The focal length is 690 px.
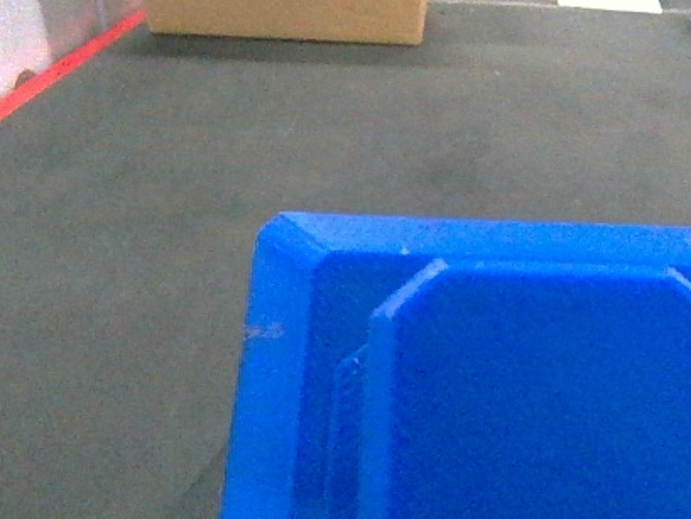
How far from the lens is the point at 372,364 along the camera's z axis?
0.06 meters

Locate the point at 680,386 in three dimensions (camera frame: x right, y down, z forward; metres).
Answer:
(0.032, 0.012, 0.062)

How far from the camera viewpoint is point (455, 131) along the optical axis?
0.81m

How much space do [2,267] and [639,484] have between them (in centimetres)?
59.6

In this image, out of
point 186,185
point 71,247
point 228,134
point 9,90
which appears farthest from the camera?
point 9,90

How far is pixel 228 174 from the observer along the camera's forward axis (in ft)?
2.35

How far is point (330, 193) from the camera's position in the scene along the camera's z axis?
67.8 cm

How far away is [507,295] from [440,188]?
63.1 cm

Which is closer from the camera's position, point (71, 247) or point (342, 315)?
point (342, 315)

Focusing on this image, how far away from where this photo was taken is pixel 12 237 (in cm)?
61.7

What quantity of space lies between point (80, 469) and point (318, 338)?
37.5 cm

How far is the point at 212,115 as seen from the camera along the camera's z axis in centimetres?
86.4

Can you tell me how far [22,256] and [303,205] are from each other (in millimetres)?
242

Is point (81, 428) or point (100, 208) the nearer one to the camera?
point (81, 428)

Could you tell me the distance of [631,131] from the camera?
81.7 cm

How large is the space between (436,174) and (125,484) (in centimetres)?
44.5

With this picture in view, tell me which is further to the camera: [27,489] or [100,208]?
[100,208]

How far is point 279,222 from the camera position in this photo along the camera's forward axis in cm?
7.0

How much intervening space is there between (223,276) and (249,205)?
4.81 inches

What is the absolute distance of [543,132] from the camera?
2.677 ft

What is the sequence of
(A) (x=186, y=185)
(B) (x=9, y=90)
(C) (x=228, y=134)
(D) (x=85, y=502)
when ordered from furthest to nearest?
(B) (x=9, y=90)
(C) (x=228, y=134)
(A) (x=186, y=185)
(D) (x=85, y=502)

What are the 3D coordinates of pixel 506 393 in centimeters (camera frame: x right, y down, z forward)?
(1.5, 1.2, 6.2)

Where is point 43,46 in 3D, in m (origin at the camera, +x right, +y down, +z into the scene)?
(-0.439, -0.311, 1.032)
